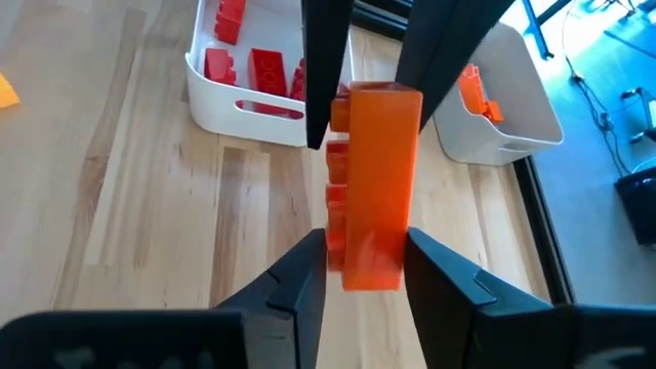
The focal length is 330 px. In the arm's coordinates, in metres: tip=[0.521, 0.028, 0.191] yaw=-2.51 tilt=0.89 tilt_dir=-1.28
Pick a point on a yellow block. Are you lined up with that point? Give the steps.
Yellow block: pixel (10, 98)
Going straight down, the gripper lands at: (365, 241)
Offset right in the image ≈ -0.202 m
Offset up in the image ≈ 0.134 m
Image right, in the arm's axes = (cos(yaw), sin(yaw)) = (cos(-2.51), sin(-2.51)) = (-0.807, -0.590)
Image up, in the arm's axes = (-sin(yaw), cos(yaw)) = (0.590, -0.807)
Move = offset right × image right + offset up × image up = -0.202 × (-0.807, -0.590) + 0.134 × (0.590, -0.807) = (0.242, 0.011) m
Target = tip + move = (0.521, 0.028) + (0.242, 0.011) = (0.763, 0.039) m
Distance to move = √(0.242² + 0.011²) = 0.242 m
Lined up (within 0.02 m)? 0.242 ≥ 0.02, so no
